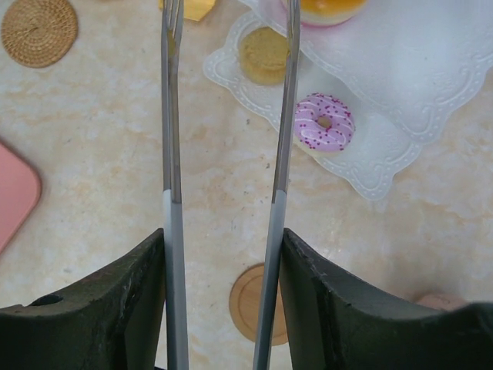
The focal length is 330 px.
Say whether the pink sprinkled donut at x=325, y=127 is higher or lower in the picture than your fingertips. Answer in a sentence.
In the picture, the pink sprinkled donut at x=325, y=127 appears higher than the fingertips.
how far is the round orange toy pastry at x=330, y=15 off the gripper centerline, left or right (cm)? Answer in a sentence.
The lateral offset of the round orange toy pastry at x=330, y=15 from the gripper fingertips is 7.2 cm right.
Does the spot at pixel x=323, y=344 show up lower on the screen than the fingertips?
Yes.
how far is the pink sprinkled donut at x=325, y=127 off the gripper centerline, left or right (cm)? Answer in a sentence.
The lateral offset of the pink sprinkled donut at x=325, y=127 from the gripper fingertips is 9.9 cm right.
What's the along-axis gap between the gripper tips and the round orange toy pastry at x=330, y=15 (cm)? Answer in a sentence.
The round orange toy pastry at x=330, y=15 lies ahead of the gripper tips, along the gripper axis, by 15.9 cm.
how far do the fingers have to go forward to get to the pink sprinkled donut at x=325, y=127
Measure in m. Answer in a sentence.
Counting only the direction the gripper points, the pink sprinkled donut at x=325, y=127 is ahead of the jaw tips by 0.189 m.
